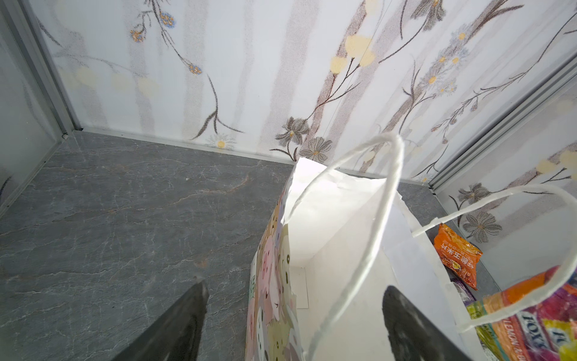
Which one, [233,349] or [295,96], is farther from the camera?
[295,96]

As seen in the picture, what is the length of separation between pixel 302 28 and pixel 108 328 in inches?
22.01

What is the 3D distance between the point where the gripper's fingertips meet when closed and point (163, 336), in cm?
5.1

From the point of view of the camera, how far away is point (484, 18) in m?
0.464

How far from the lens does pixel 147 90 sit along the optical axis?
0.432m

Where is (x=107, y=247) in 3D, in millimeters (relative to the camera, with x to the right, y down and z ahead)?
(-298, 102, 318)

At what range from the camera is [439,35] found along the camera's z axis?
18.59 inches

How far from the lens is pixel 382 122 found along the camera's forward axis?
621 millimetres

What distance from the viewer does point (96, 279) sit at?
0.291 metres

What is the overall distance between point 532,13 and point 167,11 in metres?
0.801

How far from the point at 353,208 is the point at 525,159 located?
764 mm

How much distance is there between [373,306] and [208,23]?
0.501 m

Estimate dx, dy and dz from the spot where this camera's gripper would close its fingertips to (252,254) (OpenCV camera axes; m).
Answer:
(-0.082, 0.089, 0.300)

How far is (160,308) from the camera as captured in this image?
297 millimetres

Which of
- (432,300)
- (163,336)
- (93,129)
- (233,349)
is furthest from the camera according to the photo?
(93,129)

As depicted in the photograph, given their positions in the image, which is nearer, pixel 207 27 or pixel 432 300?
pixel 432 300

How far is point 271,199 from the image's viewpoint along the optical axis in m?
0.496

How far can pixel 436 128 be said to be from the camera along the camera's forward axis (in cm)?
68.4

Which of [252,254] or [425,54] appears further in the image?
[425,54]

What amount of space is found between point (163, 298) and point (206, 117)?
36.9 cm

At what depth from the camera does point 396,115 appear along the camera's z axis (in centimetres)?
61.3

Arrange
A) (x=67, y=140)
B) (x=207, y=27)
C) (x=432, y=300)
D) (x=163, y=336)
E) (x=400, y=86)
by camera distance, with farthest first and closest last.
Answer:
(x=400, y=86) > (x=67, y=140) > (x=207, y=27) > (x=432, y=300) > (x=163, y=336)

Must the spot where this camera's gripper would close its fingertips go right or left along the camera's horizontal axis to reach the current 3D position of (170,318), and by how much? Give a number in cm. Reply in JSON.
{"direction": "left", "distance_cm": 4.3}

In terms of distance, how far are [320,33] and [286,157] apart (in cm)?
32.1

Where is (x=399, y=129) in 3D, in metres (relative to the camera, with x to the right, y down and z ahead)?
(0.340, -0.149, 0.654)

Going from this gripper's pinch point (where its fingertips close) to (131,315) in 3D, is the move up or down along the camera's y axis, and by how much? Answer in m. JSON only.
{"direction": "down", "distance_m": 0.128}

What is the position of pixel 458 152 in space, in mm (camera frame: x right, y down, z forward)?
(643, -97, 793)
